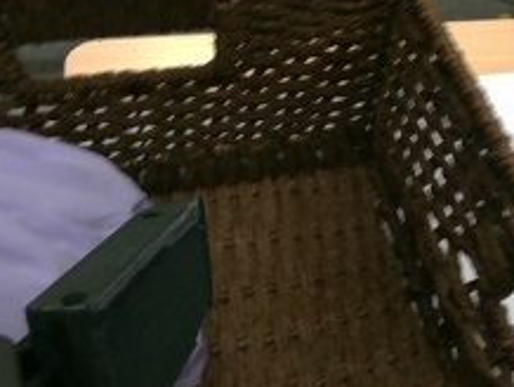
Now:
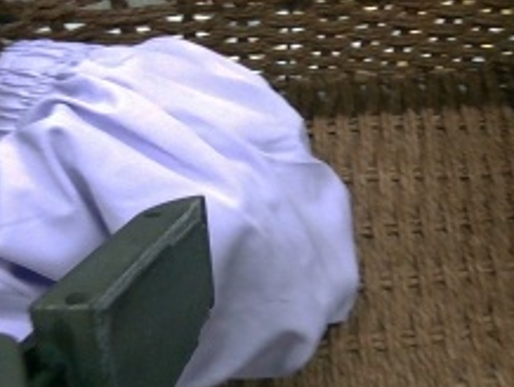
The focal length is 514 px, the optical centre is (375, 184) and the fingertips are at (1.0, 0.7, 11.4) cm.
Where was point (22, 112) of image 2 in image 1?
out of view
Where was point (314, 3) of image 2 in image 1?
[156, 88]
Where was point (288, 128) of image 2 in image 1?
[120, 206]
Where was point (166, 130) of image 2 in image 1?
out of view
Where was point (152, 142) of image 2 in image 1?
out of view
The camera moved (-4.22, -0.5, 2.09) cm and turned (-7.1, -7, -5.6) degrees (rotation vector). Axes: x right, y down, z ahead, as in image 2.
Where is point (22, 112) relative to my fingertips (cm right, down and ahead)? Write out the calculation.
Match in image 1: out of view, so can't triangulate
Depth: about 16.5 cm
Right of the camera: about -11.5 cm
Down from the camera: about -2.4 cm
From the fingertips = (right, down, depth) - fingertips = (-11.5, -2.4, 16.5) - (1.0, 0.7, 11.4) = (-12.5, -3.1, 5.1) cm
Would the fingertips close on that exact spot? no
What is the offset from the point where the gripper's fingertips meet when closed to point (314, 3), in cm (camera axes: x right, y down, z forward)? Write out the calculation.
Match in image 1: (156, 88)
Lens distortion: small
Corrected for the turn = (156, 88) rotated by (7.1, 7, 5.6) degrees = (234, 8)
Shift in x = 234 - 314 = -80 px
Pixels from centre = 234 - 375 = -141 px
Depth = (focal length * move right - pixels from centre * move ahead) / shift = (514 * (-4.22) - (-141) * 2.09) / (-80) = (-2169.08 - (-294.69)) / (-80) = -1874.39 / (-80) = 23.4 cm
Right of the camera = (x - centre x) * depth / focal length = (314 - 375) * 23.4 / 514 = -2.8 cm
Down from the camera = (y - centre y) * depth / focal length = (3 - 184) * 23.4 / 514 = -8.2 cm
From the fingertips = (right, down, depth) - fingertips = (-2.8, -8.2, 23.4) - (1.0, 0.7, 11.4) = (-3.8, -8.9, 12.0) cm
Would the fingertips close on that exact spot? no
